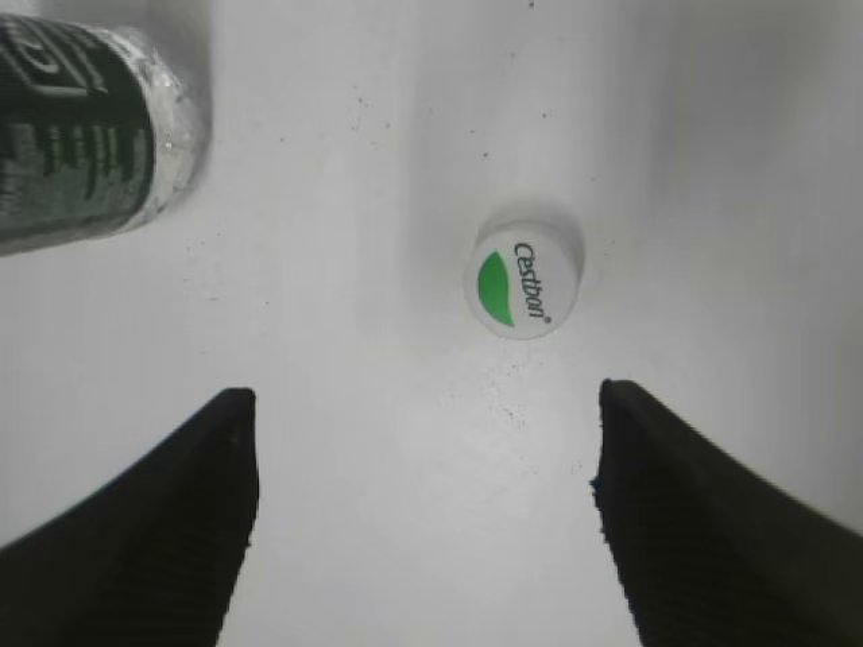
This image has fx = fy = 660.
**In the camera's view, should the gripper head right or left to get from the bottle at (103,131) to the white cap at (522,276)?
(A) right
(B) left**
A

**If you're looking at the white cap at (522,276) in the image and want to look at the bottle at (103,131) next, which way do you shift your gaze, right or left?
(A) right
(B) left**
B

